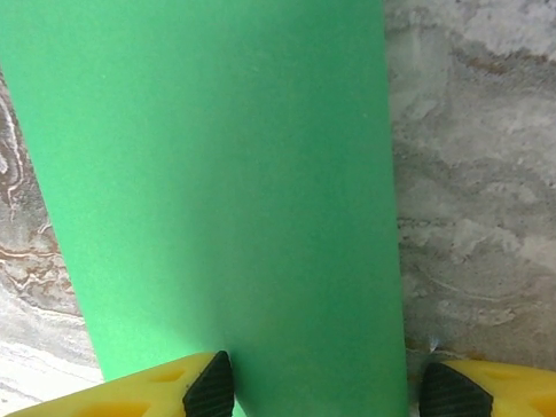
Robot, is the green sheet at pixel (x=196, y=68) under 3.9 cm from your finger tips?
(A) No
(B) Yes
(A)
